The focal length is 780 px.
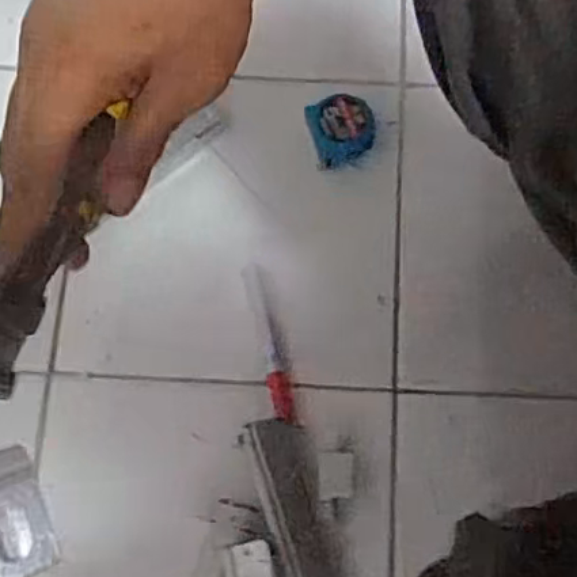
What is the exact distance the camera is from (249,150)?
72.7 centimetres

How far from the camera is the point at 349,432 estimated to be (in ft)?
2.141

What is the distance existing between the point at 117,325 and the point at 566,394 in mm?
394

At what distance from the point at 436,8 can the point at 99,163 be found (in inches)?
7.22

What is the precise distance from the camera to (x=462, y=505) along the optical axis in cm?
61.9

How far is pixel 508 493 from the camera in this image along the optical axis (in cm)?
62.2

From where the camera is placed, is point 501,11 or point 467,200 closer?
point 501,11

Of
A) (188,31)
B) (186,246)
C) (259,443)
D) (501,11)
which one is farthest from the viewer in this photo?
(186,246)

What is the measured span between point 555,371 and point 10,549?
54.6 centimetres

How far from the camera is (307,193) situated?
71.9 cm

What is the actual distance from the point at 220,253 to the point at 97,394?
0.161 metres

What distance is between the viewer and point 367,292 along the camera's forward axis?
0.698m

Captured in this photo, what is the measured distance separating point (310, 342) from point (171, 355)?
0.398ft

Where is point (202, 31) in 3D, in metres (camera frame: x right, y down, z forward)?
(-0.030, -0.090, 0.274)

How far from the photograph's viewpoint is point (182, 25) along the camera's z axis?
10.58 inches

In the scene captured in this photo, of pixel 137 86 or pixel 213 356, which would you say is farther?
pixel 213 356

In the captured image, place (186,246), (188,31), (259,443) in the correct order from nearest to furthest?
1. (188,31)
2. (259,443)
3. (186,246)

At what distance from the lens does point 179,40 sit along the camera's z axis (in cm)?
27.1

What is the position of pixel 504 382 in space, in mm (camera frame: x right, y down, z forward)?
(187, 81, 671)

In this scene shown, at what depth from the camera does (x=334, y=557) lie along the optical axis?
0.596 meters

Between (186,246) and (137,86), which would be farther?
(186,246)

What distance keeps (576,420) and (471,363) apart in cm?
9.8

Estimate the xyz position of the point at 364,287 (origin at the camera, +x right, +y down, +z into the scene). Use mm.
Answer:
(69, -1, 700)
